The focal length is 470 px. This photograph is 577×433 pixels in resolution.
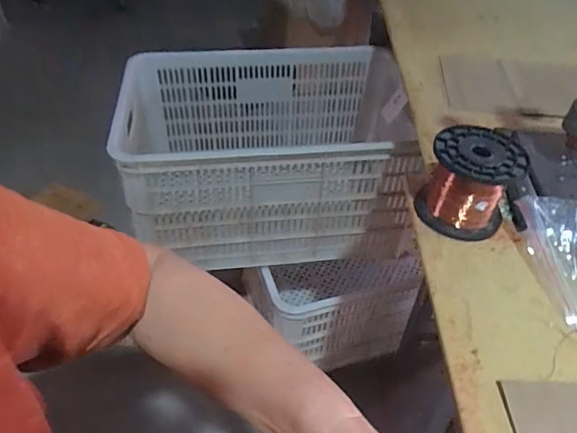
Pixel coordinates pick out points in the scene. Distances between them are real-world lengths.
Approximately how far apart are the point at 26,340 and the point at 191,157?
0.510 metres

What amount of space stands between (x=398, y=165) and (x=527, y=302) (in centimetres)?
45.7

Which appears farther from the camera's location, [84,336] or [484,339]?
[484,339]

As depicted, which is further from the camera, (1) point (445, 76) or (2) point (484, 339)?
(1) point (445, 76)

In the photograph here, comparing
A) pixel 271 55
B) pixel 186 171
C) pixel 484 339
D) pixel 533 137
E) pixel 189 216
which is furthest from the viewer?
pixel 271 55

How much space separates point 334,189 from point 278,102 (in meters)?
0.369

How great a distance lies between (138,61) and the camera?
1033 millimetres

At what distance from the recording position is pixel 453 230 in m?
0.524

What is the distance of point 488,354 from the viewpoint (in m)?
0.421

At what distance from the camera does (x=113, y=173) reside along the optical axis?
0.936m

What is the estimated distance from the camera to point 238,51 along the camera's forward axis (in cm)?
108.6

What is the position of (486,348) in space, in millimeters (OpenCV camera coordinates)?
(178, 118, 426)

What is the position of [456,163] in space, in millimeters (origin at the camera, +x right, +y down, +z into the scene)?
(173, -55, 488)

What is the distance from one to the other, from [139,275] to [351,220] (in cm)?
65.4

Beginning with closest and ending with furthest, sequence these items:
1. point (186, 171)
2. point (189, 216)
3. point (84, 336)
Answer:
1. point (84, 336)
2. point (186, 171)
3. point (189, 216)

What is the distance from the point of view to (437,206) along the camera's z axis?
54.3 centimetres

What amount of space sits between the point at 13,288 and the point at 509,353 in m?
0.393

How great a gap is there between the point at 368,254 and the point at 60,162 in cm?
66.9

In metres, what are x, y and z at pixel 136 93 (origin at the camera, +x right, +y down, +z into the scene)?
(-0.337, -0.272, 1.052)

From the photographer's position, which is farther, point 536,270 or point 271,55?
point 271,55

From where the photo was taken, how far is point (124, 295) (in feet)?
1.146

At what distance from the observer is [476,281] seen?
0.483m

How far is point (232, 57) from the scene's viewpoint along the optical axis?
1.080 metres
